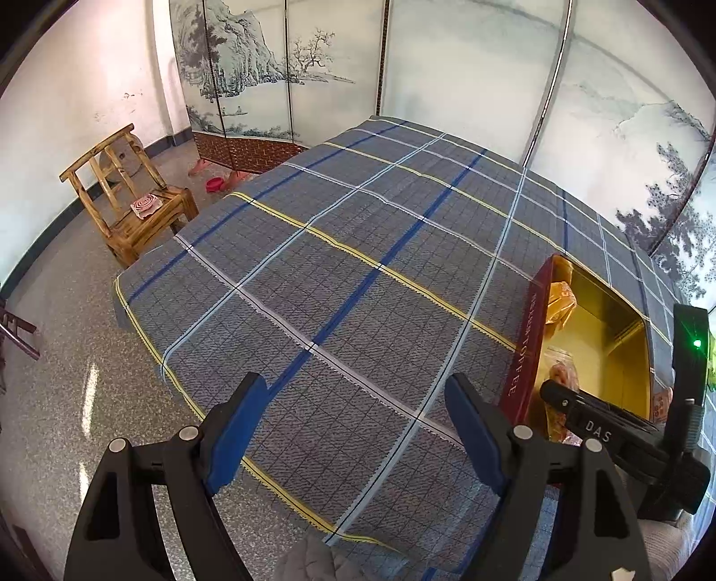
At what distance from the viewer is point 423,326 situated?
0.244 metres

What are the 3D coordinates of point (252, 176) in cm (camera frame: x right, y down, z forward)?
(-60.7, -74.6, 141.0)

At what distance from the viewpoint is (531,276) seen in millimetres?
291

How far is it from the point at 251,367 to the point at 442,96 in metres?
0.837

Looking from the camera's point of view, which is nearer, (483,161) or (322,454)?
(322,454)

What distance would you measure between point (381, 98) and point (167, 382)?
0.934 metres

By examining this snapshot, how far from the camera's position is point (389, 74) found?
630 mm

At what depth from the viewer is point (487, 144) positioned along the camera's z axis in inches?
25.25

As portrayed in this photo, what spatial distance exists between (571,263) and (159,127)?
3.198m

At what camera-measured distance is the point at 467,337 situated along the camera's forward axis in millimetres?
239

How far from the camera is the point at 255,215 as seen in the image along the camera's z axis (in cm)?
32.4

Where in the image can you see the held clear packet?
(568, 376)

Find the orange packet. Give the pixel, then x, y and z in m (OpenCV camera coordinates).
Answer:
[561, 304], at (0.210, 0.001, 0.225)

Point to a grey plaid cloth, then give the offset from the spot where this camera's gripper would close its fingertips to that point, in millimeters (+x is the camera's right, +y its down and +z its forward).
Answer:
[358, 250], offset (2, -93, 164)

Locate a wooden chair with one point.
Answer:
[130, 195]

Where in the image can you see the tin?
(522, 352)

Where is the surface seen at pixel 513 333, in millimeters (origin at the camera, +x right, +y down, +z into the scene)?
(159, 30, 244)

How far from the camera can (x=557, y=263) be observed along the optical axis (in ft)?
0.824

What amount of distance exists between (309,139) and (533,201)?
1010 millimetres

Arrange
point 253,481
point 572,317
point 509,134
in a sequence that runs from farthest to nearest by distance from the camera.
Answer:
point 509,134 > point 572,317 > point 253,481

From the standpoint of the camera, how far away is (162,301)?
0.797 feet

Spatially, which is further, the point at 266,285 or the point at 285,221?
the point at 285,221
